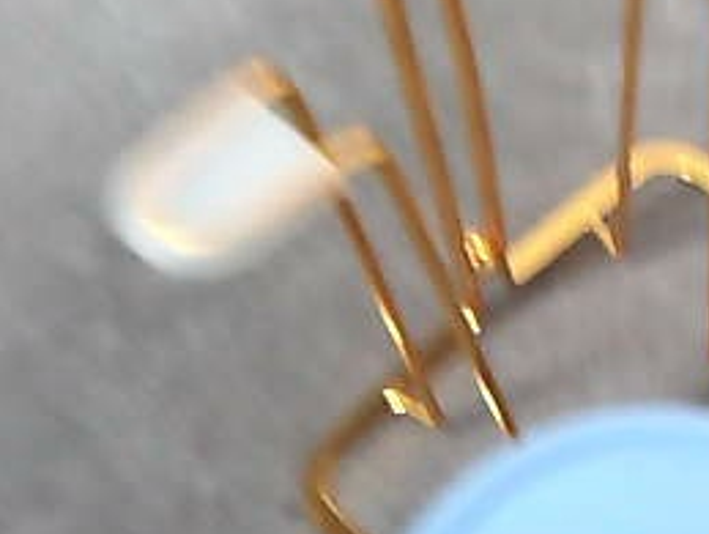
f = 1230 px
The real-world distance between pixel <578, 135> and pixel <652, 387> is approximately 7.4 cm.
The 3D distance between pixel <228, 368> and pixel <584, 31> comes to 12.9 cm.
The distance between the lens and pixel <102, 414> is 30.9 cm.
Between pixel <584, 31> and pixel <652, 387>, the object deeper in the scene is pixel <584, 31>.
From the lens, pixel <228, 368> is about 30.7 cm away.
